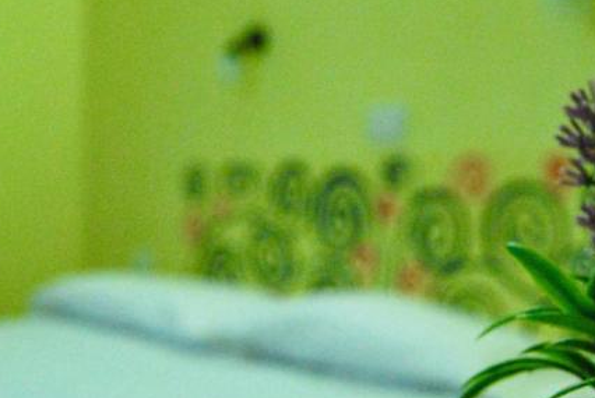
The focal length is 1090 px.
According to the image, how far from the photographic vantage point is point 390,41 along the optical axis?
2762 millimetres

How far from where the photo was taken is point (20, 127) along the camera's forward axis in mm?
2628

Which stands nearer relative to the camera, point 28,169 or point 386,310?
point 386,310

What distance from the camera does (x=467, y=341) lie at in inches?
81.8

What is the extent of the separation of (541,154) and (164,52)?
1.76 meters

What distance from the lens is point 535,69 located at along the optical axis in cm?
233

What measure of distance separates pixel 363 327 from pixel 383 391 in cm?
17

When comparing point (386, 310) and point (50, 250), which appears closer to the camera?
point (386, 310)

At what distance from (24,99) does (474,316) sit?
1160 mm

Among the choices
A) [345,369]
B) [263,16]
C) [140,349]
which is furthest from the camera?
[263,16]

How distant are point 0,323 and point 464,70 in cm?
155

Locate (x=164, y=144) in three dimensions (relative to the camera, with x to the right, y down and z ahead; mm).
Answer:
(-448, -181, 3745)

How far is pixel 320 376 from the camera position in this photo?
233 cm

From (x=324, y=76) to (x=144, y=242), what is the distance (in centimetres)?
114

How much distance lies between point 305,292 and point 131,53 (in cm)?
124

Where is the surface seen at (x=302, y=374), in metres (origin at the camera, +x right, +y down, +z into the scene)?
(0.01, 0.38, 2.36)

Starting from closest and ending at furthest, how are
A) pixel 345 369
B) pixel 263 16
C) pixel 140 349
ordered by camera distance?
pixel 345 369
pixel 140 349
pixel 263 16

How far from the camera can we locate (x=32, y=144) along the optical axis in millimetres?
2733

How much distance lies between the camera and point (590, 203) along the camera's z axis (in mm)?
815

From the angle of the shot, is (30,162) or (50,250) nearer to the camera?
(30,162)

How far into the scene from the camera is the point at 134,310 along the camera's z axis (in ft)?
9.76

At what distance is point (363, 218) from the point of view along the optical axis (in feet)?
9.31

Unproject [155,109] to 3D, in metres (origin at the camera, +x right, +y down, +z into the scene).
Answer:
(-0.48, -0.30, 3.77)
